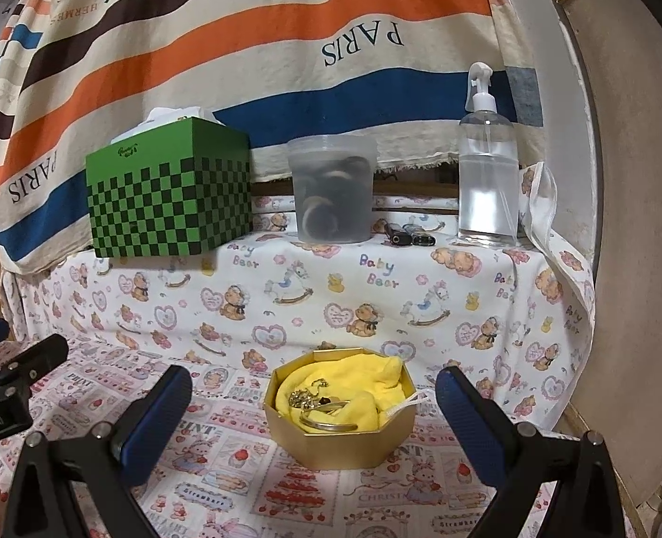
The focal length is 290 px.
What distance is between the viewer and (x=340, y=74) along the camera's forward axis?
29.3 cm

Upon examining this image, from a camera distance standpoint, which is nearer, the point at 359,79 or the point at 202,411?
the point at 202,411

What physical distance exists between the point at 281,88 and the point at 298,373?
1.064ft

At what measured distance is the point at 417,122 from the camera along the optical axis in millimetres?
278

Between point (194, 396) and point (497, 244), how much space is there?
1.139ft

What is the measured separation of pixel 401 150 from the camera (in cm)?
29.4

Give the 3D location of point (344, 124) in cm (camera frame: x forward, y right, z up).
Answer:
(31.9, 1.8, 17.5)

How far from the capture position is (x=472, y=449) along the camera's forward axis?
6.9cm

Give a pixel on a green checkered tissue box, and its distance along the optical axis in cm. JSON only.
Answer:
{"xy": [166, 192], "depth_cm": 23.4}

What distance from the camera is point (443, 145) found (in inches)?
11.34

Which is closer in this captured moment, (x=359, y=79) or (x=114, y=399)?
(x=114, y=399)

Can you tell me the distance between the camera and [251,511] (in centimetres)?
13.1

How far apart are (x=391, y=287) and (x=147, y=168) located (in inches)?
10.25

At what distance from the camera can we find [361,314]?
0.886ft

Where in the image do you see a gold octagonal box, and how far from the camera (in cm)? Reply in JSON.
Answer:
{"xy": [341, 446], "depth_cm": 16.6}

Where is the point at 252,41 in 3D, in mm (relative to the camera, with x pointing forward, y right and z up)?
(272, -94, 293)

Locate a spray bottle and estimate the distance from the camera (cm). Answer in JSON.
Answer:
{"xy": [488, 168], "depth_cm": 26.1}

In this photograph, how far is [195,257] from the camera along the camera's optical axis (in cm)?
27.4

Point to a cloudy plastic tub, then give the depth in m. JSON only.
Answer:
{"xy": [333, 187], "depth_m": 0.261}

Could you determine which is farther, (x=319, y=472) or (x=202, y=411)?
(x=202, y=411)

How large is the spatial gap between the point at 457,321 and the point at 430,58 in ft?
0.974
